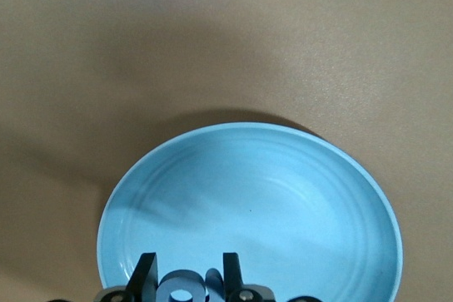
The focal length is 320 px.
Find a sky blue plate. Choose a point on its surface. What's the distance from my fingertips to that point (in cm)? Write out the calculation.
Where the fingertips would meet: pixel (189, 268), depth: about 16.4 cm
Sky blue plate: pixel (263, 191), depth: about 21.4 cm
Ahead = object depth - fingertip depth = 21.4 - 16.4 = 5.0 cm
Right of the fingertips: about 4.6 cm
Down from the fingertips: about -3.3 cm
Total distance = sqrt(ahead^2 + right^2 + down^2) = sqrt(5.0^2 + 4.6^2 + (-3.3)^2) = 7.6 cm
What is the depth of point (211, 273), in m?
0.155
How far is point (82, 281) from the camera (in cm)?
25.3
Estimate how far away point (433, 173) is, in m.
0.206
